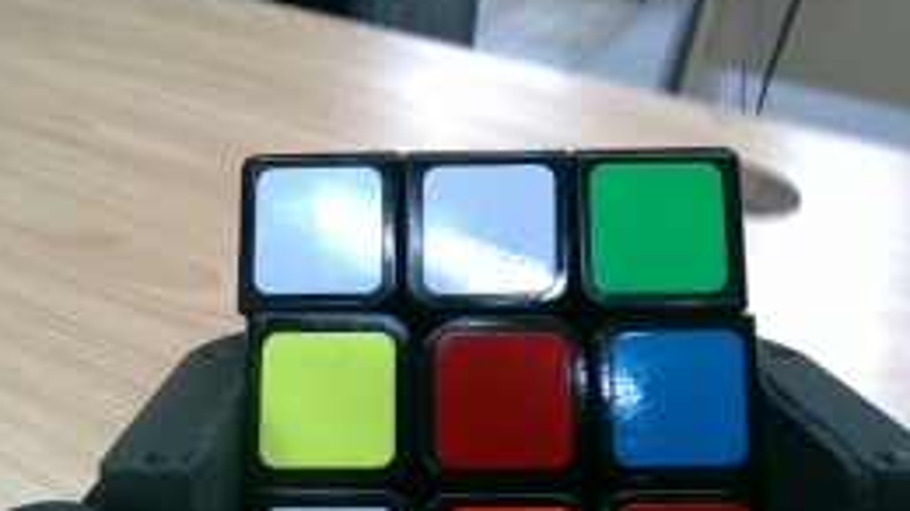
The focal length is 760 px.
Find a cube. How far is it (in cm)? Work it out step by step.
Pixel: (498, 400)
Endpoints: (502, 330), (502, 470)
Size in the image = 470 − 330 = 140 px
Physical size ≈ 1.5 cm
Distance = focal length × physical size / size in the image = 760 × 1.5 / 140 = 8.1 cm
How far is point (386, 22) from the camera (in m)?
1.578
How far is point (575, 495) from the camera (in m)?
0.083
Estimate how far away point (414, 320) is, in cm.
8.6
